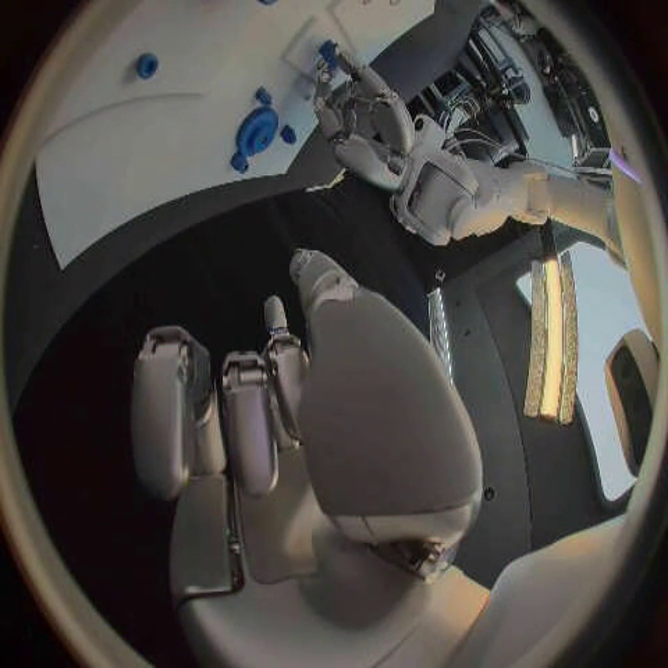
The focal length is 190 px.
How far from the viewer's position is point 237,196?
295 millimetres

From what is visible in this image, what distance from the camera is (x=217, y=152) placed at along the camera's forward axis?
167mm

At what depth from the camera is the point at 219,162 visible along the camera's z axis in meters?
0.18

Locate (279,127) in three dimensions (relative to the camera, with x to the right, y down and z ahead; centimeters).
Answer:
(-7.6, -24.8, 21.3)

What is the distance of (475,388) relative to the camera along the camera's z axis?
1.35 m

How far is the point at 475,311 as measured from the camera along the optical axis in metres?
1.75

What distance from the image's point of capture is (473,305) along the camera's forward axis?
1.81 meters

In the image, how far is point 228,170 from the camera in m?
0.21

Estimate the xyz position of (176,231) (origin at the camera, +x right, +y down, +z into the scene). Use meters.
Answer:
(-0.238, -0.126, 0.217)

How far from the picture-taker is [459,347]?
170.4cm

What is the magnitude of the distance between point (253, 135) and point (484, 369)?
197.1 centimetres

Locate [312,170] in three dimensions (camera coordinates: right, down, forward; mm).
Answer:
(-48, -371, 459)

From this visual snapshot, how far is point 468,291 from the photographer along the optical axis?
1980 mm
